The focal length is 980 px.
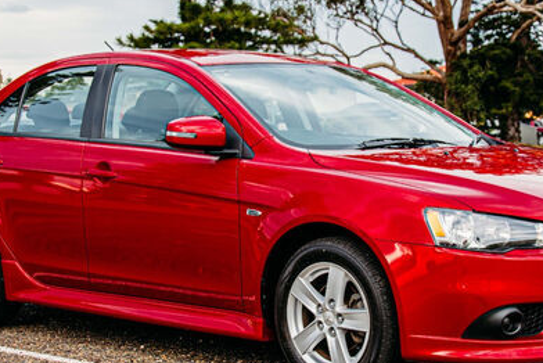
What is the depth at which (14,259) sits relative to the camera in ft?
20.1

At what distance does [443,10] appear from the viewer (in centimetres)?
3669

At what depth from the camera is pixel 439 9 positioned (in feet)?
120

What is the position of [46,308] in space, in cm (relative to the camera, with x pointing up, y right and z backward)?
(-93, -166, -725)

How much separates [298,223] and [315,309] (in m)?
0.41

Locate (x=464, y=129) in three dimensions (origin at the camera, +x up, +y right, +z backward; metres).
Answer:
(0.31, 1.16, -5.86)

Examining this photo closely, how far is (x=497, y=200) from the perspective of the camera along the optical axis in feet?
13.7

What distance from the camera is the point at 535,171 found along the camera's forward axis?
4668mm

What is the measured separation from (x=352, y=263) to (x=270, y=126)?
0.98 meters

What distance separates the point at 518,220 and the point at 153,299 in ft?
7.09

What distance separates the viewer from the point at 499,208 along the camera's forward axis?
4.14m

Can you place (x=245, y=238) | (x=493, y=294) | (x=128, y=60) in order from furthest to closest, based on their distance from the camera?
1. (x=128, y=60)
2. (x=245, y=238)
3. (x=493, y=294)

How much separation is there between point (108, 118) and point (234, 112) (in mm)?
972

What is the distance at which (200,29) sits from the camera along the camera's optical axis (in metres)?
36.7

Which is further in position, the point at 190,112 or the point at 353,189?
the point at 190,112

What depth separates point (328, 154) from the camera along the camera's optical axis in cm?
475

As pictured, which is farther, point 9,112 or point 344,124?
point 9,112

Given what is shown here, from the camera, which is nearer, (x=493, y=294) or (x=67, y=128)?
(x=493, y=294)

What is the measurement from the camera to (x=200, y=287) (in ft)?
16.8

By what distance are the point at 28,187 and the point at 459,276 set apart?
296cm

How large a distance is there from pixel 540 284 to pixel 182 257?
6.28ft

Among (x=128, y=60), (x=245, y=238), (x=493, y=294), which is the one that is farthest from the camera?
(x=128, y=60)

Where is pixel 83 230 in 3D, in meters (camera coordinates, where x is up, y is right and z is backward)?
(-0.28, -1.08, -5.66)
